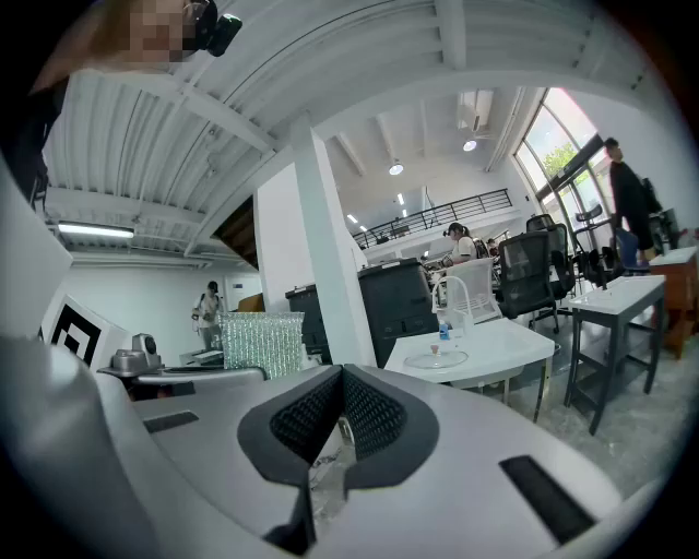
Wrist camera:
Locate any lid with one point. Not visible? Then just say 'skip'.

(436, 357)

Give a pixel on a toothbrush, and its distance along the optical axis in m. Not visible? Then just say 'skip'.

skip

